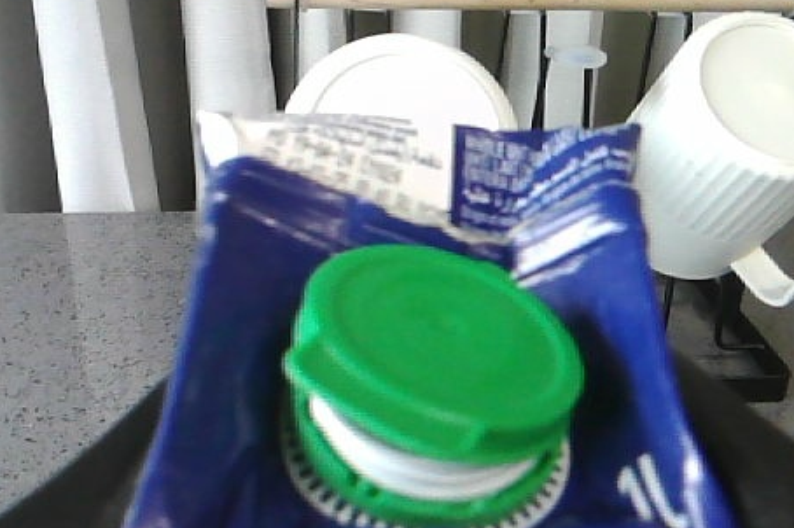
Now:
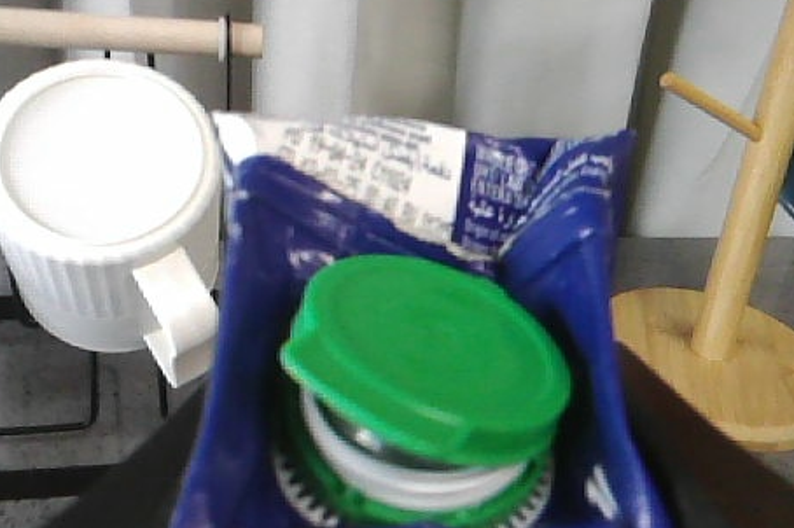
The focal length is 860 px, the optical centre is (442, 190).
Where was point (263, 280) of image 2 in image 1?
on the gripper
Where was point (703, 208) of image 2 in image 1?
out of view
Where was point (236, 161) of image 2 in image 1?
moved
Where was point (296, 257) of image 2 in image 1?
moved
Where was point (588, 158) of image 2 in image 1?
moved
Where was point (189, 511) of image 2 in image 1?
on the gripper
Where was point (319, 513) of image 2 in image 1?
moved
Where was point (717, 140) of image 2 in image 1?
out of view
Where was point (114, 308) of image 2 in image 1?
[753, 233]
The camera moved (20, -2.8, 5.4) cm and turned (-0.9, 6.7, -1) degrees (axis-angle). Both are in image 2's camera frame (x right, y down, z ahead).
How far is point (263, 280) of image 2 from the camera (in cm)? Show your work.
Same point in image 1: it moves with the camera, so can't triangulate
Depth by eye ~ 10.1 cm
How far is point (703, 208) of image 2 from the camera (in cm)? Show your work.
Same point in image 1: out of view, so can't triangulate
Depth by eye ~ 61.9 cm
